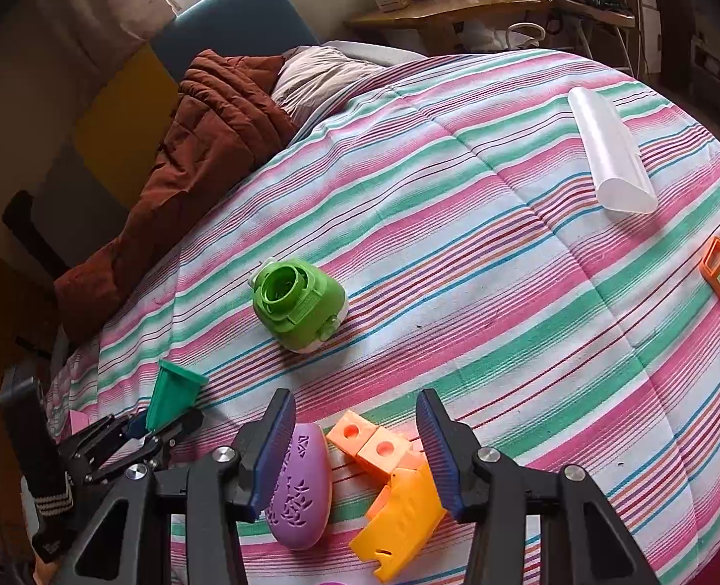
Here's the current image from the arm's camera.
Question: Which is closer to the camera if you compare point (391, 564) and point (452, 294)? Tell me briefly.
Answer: Point (391, 564) is nearer the lens.

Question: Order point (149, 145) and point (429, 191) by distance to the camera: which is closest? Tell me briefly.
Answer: point (429, 191)

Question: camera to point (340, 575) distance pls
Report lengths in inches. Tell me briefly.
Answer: Its depth is about 4.5 inches.

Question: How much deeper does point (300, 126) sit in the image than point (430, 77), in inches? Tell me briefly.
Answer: 2.7 inches behind.

